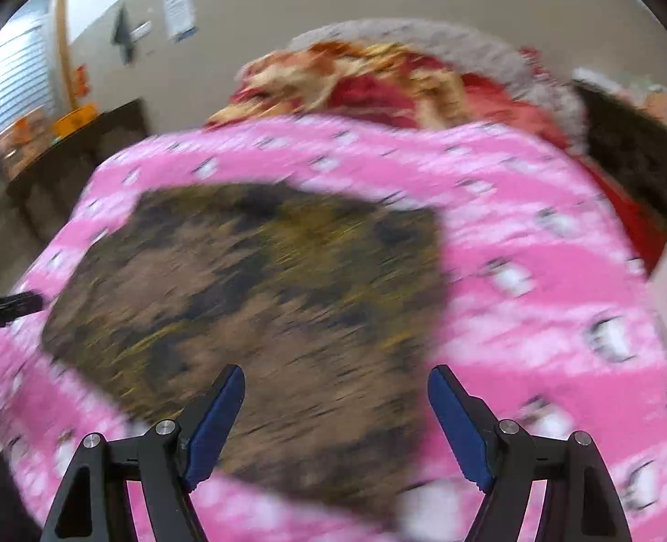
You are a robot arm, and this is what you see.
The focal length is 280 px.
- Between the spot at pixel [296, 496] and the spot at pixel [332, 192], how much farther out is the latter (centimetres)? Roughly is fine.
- 18 centimeters.
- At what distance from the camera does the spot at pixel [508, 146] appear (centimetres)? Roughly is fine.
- 38 centimeters.
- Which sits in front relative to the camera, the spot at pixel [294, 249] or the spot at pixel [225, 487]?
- The spot at pixel [225, 487].
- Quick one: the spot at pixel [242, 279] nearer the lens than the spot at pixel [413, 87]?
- Yes.
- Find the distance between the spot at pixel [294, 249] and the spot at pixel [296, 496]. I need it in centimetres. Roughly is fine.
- 20 centimeters.
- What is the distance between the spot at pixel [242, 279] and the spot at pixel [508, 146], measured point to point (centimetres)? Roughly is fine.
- 46 centimeters.
